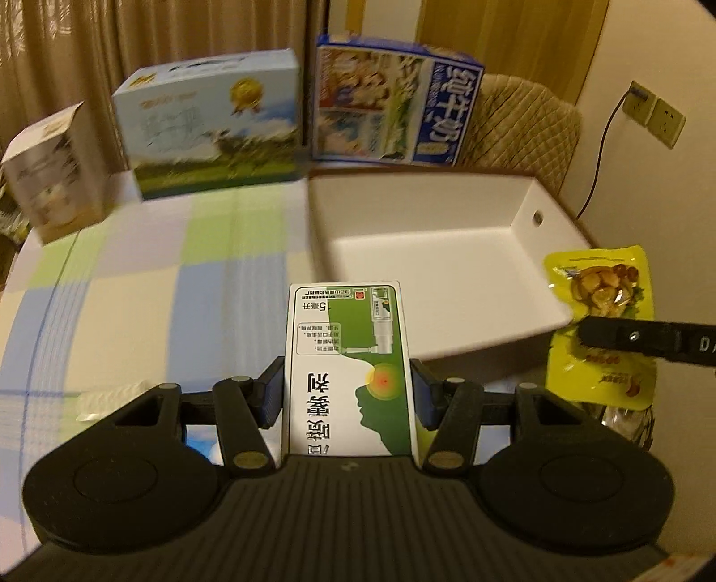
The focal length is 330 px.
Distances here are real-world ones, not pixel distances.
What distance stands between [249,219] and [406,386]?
40.4 centimetres

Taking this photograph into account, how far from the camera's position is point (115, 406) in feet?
0.792

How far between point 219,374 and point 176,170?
0.334 m

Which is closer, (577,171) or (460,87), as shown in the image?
(460,87)

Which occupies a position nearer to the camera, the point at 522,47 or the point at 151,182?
the point at 151,182

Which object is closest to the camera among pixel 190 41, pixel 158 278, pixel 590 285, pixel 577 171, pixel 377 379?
pixel 377 379

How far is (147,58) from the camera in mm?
927

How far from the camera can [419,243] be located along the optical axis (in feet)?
1.532

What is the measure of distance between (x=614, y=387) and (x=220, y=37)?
1.508 metres

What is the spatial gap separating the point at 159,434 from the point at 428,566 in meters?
0.062

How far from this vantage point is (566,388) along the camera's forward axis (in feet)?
0.576

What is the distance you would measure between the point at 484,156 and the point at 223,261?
567mm

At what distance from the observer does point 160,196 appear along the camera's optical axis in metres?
0.479

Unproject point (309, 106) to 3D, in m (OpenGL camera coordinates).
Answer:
(-0.070, 0.312, -0.523)

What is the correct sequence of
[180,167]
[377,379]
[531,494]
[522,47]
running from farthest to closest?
[522,47]
[180,167]
[377,379]
[531,494]

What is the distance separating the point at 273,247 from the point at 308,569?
1.395 feet

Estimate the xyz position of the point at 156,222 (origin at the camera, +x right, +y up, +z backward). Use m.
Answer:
(-0.300, 0.097, -0.449)

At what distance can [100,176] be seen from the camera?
0.449m

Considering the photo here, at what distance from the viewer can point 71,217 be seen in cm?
39.5

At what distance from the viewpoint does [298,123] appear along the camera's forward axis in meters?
0.485

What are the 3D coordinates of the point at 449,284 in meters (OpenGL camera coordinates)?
(0.131, 0.001, -0.427)

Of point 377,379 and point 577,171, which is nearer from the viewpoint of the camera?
point 377,379

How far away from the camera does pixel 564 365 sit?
18.1 cm
